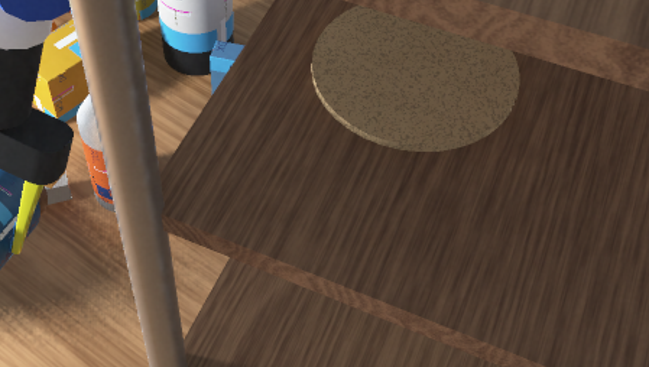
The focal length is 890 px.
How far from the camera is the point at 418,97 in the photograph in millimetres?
407

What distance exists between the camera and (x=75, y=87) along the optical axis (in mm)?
987

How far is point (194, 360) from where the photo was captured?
1.631ft

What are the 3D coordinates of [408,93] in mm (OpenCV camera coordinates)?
(38, -41, 408)

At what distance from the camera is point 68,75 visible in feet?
3.17

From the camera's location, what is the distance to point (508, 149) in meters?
0.40

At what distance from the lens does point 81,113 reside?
2.779 feet

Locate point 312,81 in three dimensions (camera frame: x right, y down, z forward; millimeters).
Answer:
(-5, -48, 414)

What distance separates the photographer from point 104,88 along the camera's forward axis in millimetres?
295

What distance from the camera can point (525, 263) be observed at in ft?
1.19

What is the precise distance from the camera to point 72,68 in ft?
3.16
